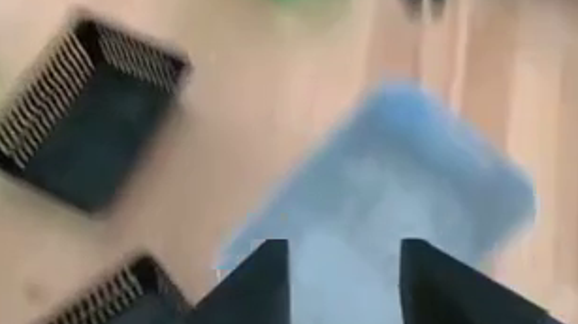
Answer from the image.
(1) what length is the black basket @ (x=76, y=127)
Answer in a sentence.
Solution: I'd say 153 mm.
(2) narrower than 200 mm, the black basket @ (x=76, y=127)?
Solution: yes
